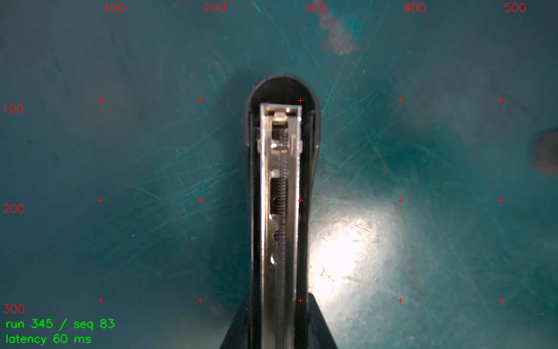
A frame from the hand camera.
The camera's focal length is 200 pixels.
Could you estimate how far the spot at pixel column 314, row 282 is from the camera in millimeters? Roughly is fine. 99 millimetres
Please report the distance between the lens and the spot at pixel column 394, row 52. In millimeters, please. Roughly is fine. 93 millimetres
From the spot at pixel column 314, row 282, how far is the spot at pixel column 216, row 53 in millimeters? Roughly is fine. 110 millimetres
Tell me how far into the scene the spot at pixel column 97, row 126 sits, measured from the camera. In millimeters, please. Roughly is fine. 83 millimetres
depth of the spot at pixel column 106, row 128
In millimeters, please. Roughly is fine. 84 millimetres
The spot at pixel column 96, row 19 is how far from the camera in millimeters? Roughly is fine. 80 millimetres
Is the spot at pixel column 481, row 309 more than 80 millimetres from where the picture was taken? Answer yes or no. yes
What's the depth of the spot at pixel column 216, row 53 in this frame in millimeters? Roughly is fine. 86 millimetres
